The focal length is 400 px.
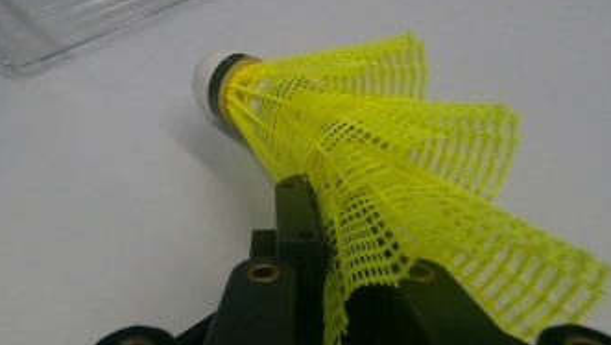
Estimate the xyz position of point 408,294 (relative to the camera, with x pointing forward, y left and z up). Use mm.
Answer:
(66, -17, -20)

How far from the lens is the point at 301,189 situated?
3.62 inches

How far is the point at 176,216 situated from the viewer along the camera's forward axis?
0.449 ft

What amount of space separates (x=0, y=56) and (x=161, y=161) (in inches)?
4.09

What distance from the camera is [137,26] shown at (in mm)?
206

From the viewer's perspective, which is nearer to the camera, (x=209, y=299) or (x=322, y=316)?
(x=322, y=316)

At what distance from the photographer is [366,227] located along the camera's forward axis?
7.8 cm

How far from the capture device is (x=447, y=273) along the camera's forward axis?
0.072m

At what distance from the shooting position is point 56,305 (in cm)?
11.3

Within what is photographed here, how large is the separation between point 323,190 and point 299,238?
0.018 metres

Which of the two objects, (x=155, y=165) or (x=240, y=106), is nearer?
(x=240, y=106)

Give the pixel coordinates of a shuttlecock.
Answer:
(373, 174)

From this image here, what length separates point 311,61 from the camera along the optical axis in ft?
0.396

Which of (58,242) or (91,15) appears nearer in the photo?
(58,242)

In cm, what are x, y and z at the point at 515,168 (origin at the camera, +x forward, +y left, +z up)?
(16.8, -8.6, 0.1)

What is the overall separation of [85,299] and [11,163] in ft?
0.220

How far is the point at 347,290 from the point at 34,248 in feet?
0.356

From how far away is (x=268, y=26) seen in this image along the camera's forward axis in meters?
0.217
